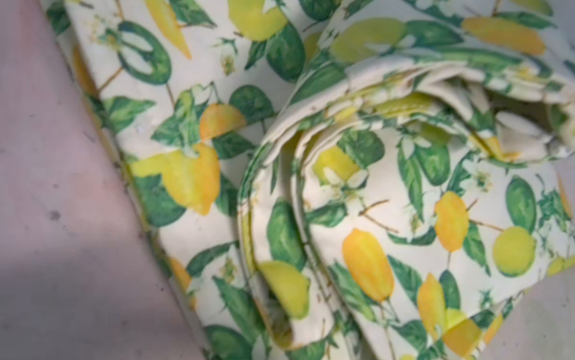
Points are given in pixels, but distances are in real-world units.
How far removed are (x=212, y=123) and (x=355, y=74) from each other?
0.155 feet

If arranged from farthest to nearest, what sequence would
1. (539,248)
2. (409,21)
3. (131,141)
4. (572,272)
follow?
1. (572,272)
2. (539,248)
3. (409,21)
4. (131,141)

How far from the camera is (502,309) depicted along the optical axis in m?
0.179

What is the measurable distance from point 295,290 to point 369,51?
0.235 feet

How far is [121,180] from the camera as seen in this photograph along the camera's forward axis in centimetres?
10.2

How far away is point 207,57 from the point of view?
0.121 meters

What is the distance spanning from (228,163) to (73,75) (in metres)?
0.058

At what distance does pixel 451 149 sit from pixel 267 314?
0.095 metres

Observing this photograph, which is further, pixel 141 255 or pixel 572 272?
pixel 572 272

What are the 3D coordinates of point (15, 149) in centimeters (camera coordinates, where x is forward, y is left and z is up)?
(8.6, 8.1, 0.9)

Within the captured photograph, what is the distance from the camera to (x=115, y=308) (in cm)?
9.0

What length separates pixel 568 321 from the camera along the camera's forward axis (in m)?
0.231

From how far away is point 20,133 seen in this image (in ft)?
0.290

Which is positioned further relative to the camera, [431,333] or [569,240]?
[569,240]

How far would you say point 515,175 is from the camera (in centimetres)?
17.0

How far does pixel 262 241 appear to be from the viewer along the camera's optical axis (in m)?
0.107

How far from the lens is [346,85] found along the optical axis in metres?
0.100

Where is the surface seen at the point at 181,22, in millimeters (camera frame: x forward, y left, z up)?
(118, 38, 51)

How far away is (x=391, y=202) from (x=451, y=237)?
0.115ft

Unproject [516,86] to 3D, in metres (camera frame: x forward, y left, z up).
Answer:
(0.114, -0.063, 0.023)

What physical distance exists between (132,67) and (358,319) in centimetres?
10.9

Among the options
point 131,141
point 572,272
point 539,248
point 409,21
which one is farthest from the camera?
point 572,272

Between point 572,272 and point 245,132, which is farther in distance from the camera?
point 572,272
